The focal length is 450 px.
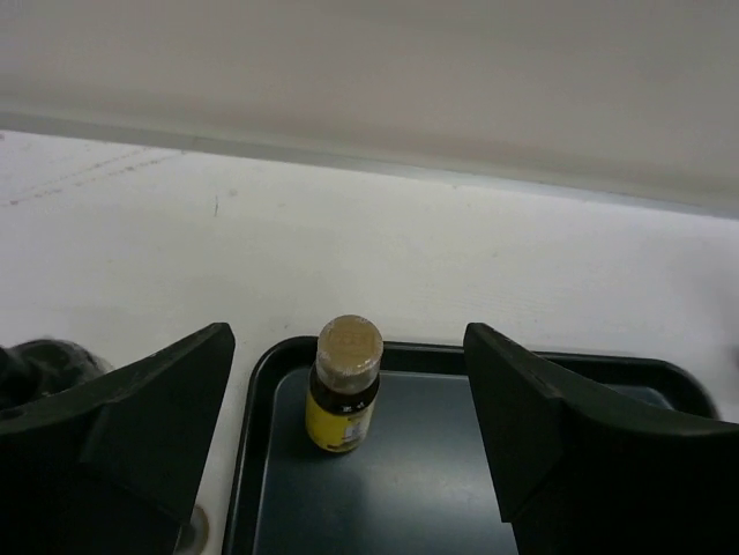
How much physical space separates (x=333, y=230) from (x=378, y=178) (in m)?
0.08

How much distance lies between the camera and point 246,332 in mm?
352

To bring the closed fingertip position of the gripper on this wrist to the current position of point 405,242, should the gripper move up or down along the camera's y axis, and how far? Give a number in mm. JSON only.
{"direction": "up", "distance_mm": 54}

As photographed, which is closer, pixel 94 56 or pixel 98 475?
pixel 98 475

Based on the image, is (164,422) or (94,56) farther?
(94,56)

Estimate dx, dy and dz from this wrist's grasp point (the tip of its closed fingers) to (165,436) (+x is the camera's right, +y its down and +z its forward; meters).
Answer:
(-0.040, 0.018, -0.047)

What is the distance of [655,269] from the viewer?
0.42 m

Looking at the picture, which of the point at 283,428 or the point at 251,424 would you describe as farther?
the point at 283,428

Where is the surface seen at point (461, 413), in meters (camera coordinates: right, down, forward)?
(0.075, 0.096, 0.335)

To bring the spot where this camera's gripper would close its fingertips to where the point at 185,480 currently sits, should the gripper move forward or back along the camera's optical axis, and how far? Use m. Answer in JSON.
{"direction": "back", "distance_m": 0.036}

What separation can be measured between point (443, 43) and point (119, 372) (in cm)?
35.5

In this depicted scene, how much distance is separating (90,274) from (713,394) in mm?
515

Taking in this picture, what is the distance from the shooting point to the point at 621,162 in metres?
0.45

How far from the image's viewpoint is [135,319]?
13.71 inches

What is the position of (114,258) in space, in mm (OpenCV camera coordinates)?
(-205, -21, 373)

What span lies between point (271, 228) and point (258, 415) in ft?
0.56

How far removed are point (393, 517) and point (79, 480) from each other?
0.27 metres

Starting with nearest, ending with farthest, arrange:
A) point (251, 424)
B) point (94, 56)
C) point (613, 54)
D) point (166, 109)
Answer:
1. point (251, 424)
2. point (613, 54)
3. point (94, 56)
4. point (166, 109)

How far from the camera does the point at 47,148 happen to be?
42.5 centimetres

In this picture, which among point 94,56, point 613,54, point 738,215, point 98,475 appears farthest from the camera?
point 738,215

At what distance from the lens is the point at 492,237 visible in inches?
16.52

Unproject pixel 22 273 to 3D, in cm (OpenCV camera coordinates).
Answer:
(-27.3, -0.9, 35.9)

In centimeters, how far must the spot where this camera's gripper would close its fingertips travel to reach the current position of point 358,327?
4.7

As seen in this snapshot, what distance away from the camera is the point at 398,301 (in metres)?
0.38

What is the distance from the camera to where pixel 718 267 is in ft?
1.40

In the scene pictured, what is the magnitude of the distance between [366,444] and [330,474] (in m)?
0.03

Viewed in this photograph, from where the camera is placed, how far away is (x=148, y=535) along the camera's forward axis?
0.310ft
